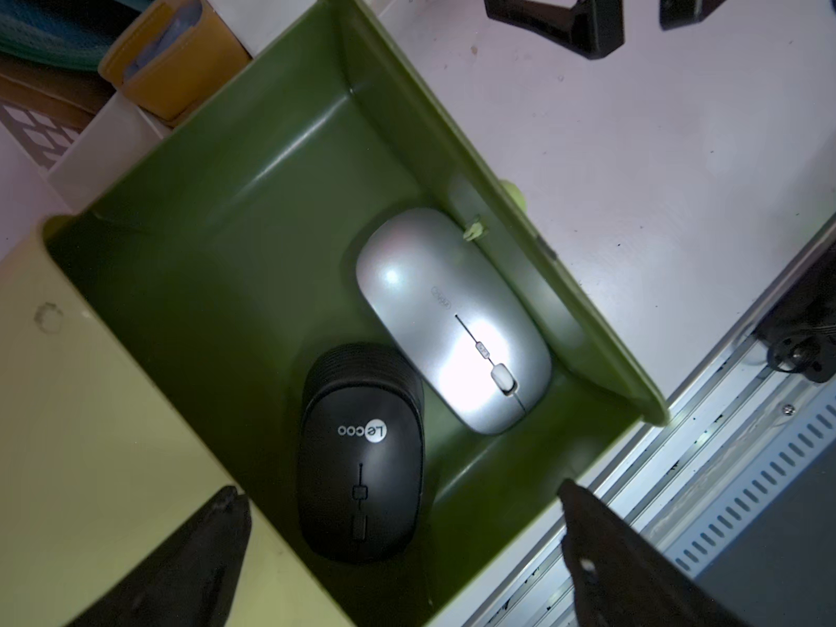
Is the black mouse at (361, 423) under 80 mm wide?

yes

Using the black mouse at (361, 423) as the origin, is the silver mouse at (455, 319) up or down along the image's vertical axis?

up

